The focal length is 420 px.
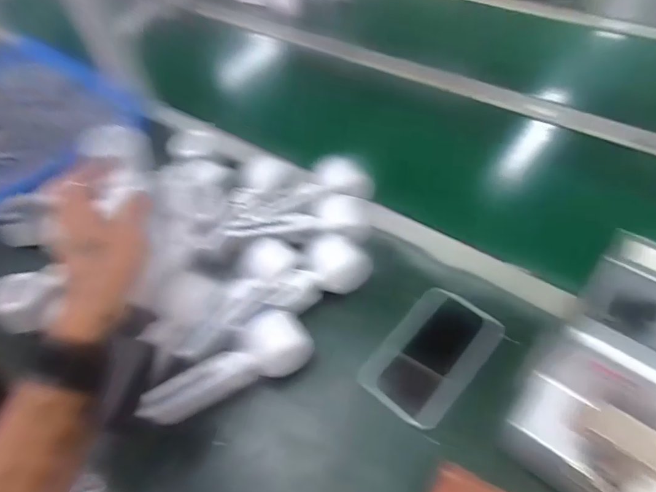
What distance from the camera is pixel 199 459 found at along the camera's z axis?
40.6 centimetres

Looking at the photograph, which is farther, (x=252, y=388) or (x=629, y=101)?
(x=629, y=101)

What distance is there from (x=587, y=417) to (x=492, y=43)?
1388 mm

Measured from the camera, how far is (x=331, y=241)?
0.49 meters

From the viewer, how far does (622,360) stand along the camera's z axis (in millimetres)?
299

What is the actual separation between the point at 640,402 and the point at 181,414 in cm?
39.3

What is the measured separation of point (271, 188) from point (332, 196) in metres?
0.09

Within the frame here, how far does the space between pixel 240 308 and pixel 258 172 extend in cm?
21.1

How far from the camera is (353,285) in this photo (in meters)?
0.49

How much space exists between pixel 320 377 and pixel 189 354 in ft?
0.44

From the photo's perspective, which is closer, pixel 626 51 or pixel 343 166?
pixel 343 166

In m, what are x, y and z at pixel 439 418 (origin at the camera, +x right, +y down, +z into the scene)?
(0.107, 0.167, 0.408)

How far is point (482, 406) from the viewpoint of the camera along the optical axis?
41.1 centimetres

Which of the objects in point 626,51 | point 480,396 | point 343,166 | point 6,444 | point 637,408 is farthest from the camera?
point 626,51

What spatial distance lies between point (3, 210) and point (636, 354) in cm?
68.5

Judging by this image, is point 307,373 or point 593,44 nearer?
point 307,373

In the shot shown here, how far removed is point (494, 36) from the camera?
4.567 feet

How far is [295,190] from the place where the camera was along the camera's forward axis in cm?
55.1

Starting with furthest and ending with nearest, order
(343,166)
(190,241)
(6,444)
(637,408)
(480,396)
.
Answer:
(343,166) > (190,241) > (480,396) > (637,408) > (6,444)

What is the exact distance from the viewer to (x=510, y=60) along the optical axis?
4.618ft

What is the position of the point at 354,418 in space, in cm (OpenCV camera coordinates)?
(2.6, 16.9, 41.1)

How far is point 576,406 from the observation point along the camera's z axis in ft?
1.08

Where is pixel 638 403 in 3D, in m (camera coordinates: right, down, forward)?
(0.239, 0.122, 0.325)
